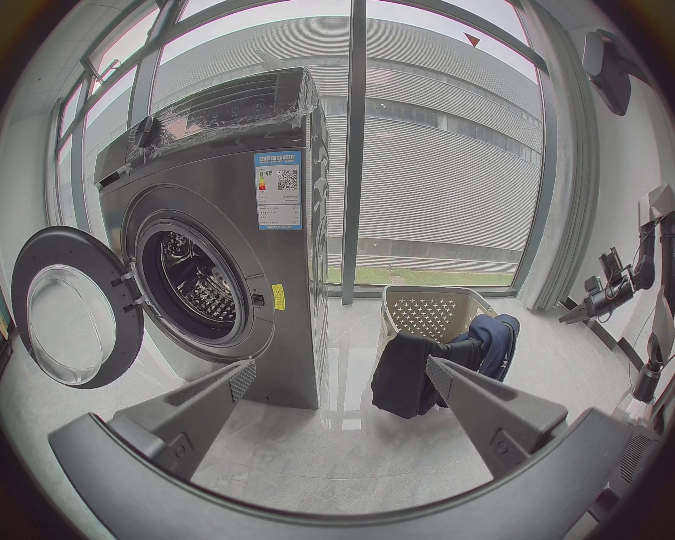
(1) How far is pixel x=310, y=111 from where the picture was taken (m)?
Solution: 0.192 meters
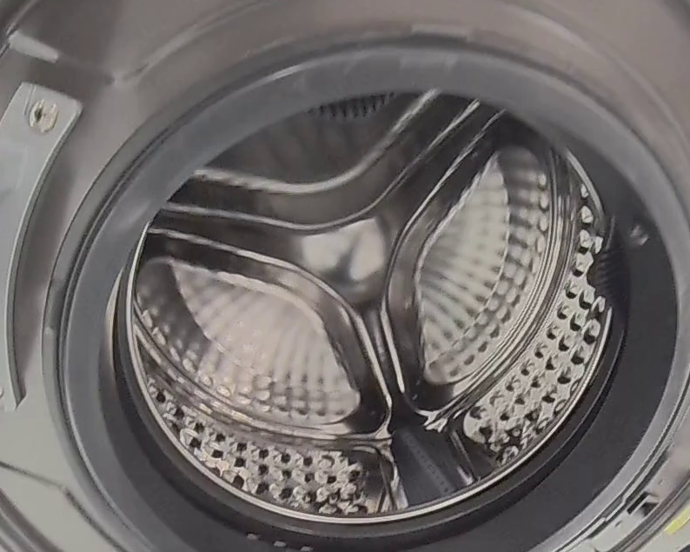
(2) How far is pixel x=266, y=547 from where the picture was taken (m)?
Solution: 0.265 meters
